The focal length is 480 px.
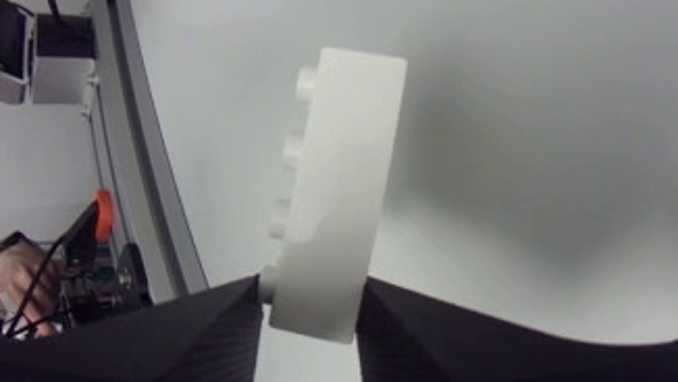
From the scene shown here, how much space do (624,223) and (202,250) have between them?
25.0 cm

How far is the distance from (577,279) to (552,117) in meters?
0.04

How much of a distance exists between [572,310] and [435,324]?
63 mm

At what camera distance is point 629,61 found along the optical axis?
100mm

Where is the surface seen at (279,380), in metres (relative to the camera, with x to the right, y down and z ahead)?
(-0.030, 0.102, 0.237)

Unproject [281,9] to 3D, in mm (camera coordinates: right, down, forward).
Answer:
(-26, -86, 211)

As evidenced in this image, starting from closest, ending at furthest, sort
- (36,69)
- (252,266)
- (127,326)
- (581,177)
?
1. (127,326)
2. (581,177)
3. (252,266)
4. (36,69)

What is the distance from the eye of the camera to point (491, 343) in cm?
6.7

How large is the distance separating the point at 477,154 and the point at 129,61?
328 mm

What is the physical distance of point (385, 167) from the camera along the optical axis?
111mm

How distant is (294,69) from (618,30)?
0.14 metres

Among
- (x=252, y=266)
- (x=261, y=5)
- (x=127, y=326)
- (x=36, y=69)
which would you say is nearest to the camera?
(x=127, y=326)

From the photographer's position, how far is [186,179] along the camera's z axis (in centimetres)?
30.9

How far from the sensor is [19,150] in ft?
3.75

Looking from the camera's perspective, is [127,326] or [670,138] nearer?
[127,326]

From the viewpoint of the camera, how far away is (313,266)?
0.11m

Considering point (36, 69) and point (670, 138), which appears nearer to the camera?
point (670, 138)

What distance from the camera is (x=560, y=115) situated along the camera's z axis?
11.7 cm

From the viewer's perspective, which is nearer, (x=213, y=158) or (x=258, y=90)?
(x=258, y=90)

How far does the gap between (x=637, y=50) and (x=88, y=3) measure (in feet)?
1.51

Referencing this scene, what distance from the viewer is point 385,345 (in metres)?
0.09

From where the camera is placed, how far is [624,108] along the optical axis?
103 mm

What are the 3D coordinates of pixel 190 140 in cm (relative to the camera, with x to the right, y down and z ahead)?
(-9.8, -3.3, 30.0)
